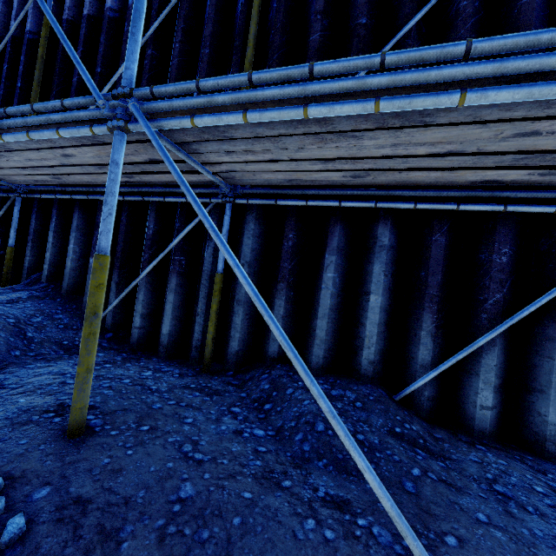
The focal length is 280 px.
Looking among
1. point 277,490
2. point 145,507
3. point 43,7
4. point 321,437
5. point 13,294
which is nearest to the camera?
point 145,507

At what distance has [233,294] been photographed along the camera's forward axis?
3404 mm

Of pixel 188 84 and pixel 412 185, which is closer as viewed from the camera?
pixel 188 84

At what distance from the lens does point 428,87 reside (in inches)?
53.8

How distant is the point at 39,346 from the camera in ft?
10.7

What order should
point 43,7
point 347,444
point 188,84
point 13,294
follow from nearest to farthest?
point 347,444
point 188,84
point 43,7
point 13,294

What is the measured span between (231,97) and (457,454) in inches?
115

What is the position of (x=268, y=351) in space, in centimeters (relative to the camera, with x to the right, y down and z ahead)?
(-10, 83, 313)

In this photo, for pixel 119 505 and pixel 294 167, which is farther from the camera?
pixel 294 167

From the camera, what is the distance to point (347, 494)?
5.19ft

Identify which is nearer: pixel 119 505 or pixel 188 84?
pixel 119 505

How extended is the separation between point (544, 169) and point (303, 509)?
268cm

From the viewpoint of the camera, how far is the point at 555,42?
1119mm

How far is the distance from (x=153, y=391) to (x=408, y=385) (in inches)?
95.8

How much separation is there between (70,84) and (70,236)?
2735mm

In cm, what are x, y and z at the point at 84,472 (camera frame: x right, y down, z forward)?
(-108, 109, 156)

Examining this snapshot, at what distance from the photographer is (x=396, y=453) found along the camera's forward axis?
193cm

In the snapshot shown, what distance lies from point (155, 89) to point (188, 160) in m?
0.76

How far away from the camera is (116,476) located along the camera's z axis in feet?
5.09

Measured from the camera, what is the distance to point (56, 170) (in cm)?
354

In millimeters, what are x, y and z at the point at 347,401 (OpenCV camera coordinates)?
(613, 1099, 2469)

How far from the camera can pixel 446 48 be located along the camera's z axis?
123 cm

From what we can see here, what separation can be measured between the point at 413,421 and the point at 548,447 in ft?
3.58
